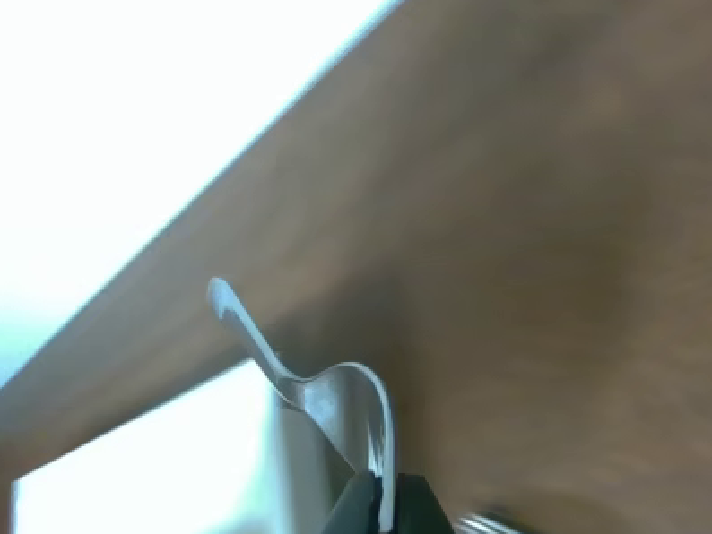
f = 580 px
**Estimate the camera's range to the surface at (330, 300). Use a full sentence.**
The z-distance from the camera to the surface at (330, 300) is 34.3 cm.

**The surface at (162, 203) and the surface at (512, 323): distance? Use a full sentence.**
Taking depth into account, the surface at (162, 203) and the surface at (512, 323) are 36.9 cm apart.

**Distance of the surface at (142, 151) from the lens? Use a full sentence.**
Along the camera's viewing axis, the surface at (142, 151) is 45.8 cm out.

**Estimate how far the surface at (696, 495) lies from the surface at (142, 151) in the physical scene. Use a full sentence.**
The actual distance between the surface at (142, 151) and the surface at (696, 495) is close to 42.3 cm.

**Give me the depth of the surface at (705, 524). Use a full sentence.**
The camera depth at the surface at (705, 524) is 18.2 cm.

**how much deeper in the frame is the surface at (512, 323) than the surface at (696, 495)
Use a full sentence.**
Along the optical axis, the surface at (512, 323) lies beyond the surface at (696, 495) by 6.4 cm.

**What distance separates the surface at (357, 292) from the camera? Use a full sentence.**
The distance between the lens and the surface at (357, 292) is 32.6 cm.

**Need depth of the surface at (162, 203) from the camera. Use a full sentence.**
The surface at (162, 203) sits 52.1 cm from the camera.

